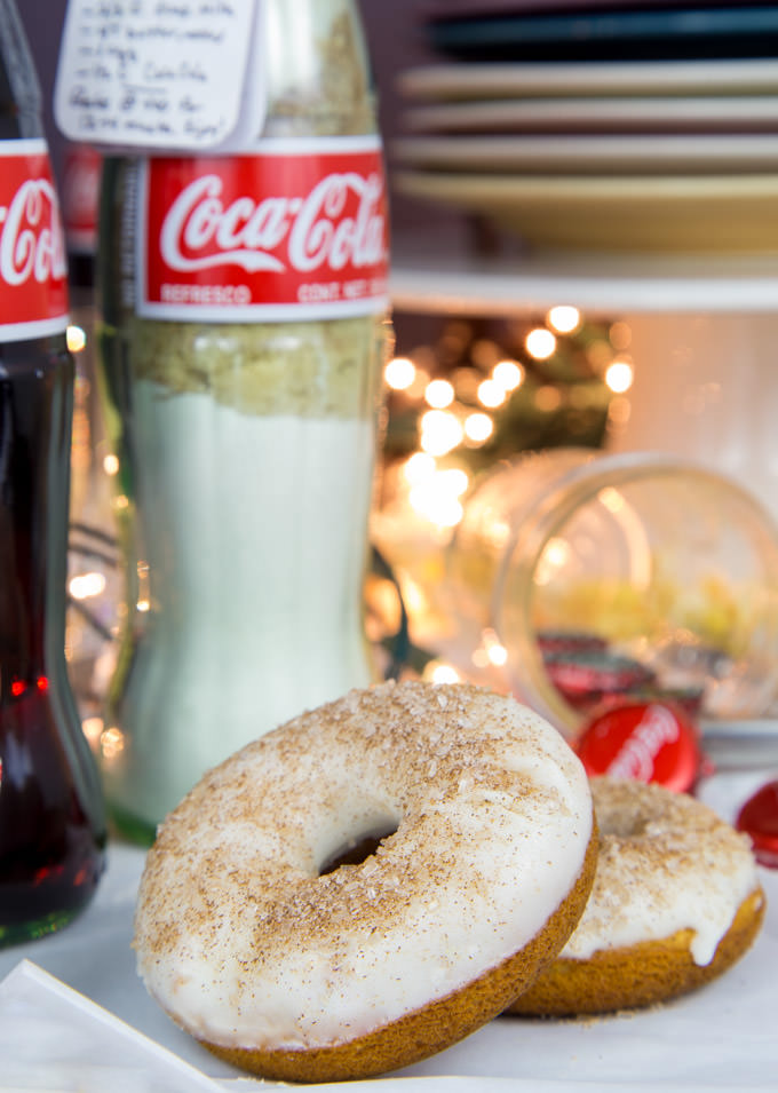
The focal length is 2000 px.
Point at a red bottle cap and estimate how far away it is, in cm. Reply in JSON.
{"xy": [642, 744], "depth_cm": 47.3}
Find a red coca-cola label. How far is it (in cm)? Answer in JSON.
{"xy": [266, 234], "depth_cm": 42.8}
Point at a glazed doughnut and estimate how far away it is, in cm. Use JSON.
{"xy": [384, 909], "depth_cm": 34.7}
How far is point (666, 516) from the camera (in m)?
0.565
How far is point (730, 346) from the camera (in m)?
0.582
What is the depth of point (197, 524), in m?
0.453
